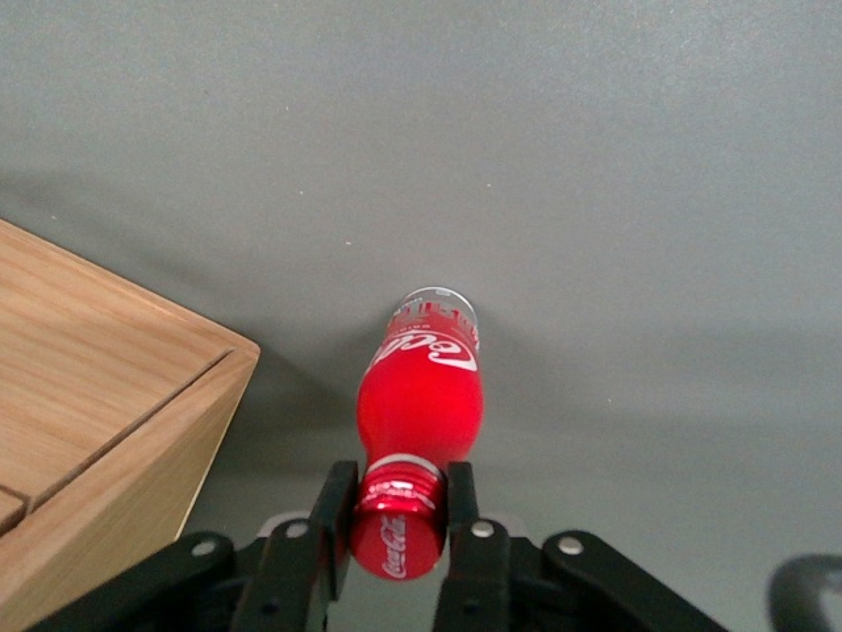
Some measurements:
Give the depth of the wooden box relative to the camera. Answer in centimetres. 20.8 cm.
